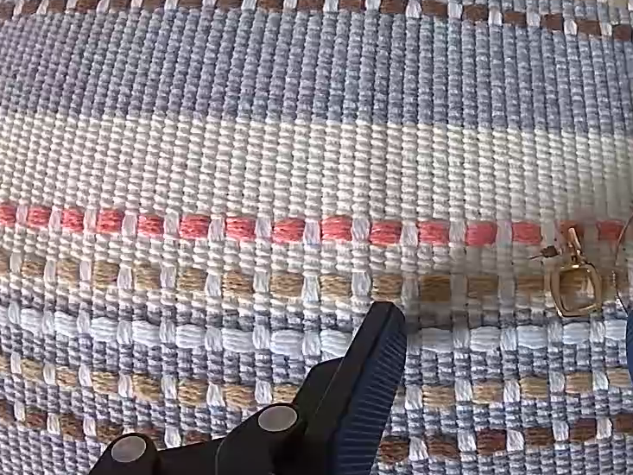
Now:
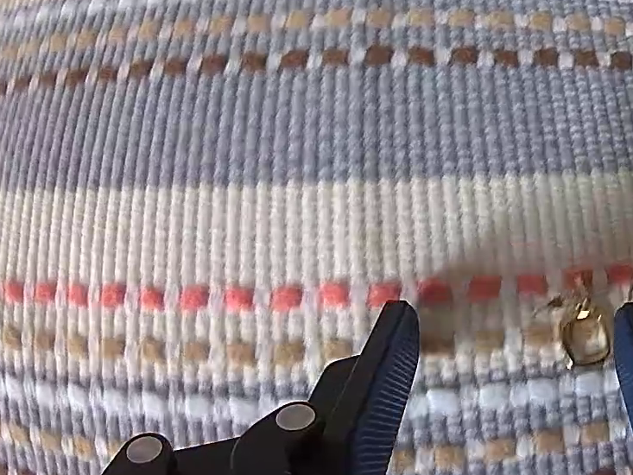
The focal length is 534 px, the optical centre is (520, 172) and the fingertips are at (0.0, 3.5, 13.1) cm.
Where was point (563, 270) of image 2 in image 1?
[557, 222]
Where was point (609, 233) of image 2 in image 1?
[602, 191]
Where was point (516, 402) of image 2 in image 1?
[506, 346]
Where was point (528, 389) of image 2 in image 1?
[518, 334]
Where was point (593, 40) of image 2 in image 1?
[597, 10]
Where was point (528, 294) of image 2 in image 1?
[522, 242]
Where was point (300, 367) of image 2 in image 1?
[297, 300]
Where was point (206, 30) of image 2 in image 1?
out of view
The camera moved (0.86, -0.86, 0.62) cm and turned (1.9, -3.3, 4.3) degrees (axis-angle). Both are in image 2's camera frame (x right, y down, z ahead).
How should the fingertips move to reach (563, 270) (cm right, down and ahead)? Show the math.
Same point in image 1: (557, 222)
Lens distortion: small
Without the rotation = (557, 222) rotated by (-1.9, 3.3, -4.3) degrees = (593, 236)
Parallax in y = 236 − 270 = -34 px
Pixels from centre = 236 − 172 = 64 px
Depth = (focal length × move down − pixels from centre × move ahead) ÷ parallax = (534 × (-0.86) − 64 × 0.62) ÷ (-34) = (-459.24 − 39.68) ÷ (-34) = -498.92 ÷ (-34) = 14.7 cm
Right of the camera = (x − centre x) × depth ÷ focal length = (563 − 520) × 14.7 ÷ 534 = 1.2 cm
Down from the camera = (y − centre y) × depth ÷ focal length = (270 − 172) × 14.7 ÷ 534 = 2.7 cm
Offset = (right, down, depth) − fingertips = (1.2, 2.7, 14.7) − (0.0, 3.5, 13.1) = (1.2, -0.8, 1.6) cm
If I closed now, would that point be between the fingertips? no
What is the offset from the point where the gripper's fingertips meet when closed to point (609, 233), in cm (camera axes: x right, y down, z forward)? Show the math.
Same point in image 1: (602, 191)
Lens distortion: small
Without the rotation = (602, 191) rotated by (-1.9, 3.3, -4.3) degrees = (636, 202)
Parallax in y = 202 − 233 = -31 px
Pixels from centre = 202 − 172 = 30 px
Depth = (focal length × move down − pixels from centre × move ahead) ÷ parallax = (534 × (-0.86) − 30 × 0.62) ÷ (-31) = (-459.24 − 18.6) ÷ (-31) = -477.84 ÷ (-31) = 15.4 cm
Right of the camera = (x − centre x) × depth ÷ focal length = (609 − 520) × 15.4 ÷ 534 = 2.6 cm
Down from the camera = (y − centre y) × depth ÷ focal length = (233 − 172) × 15.4 ÷ 534 = 1.8 cm
Offset = (right, down, depth) − fingertips = (2.6, 1.8, 15.4) − (0.0, 3.5, 13.1) = (2.6, -1.7, 2.3) cm
If I closed now, would that point be between the fingertips? no
